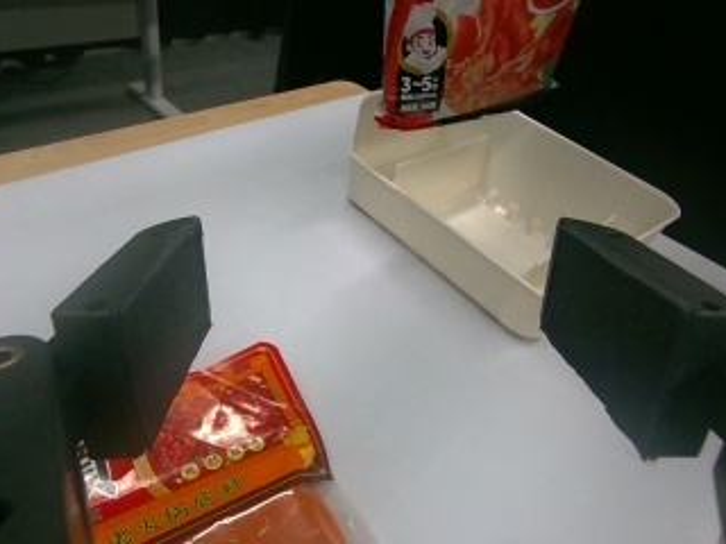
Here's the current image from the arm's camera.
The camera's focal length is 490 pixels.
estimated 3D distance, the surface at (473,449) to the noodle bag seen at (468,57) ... 10.3 inches.
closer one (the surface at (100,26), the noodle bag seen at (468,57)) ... The noodle bag seen at (468,57).
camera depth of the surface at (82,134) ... 62.4 inches.
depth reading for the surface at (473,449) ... 11.4 inches.
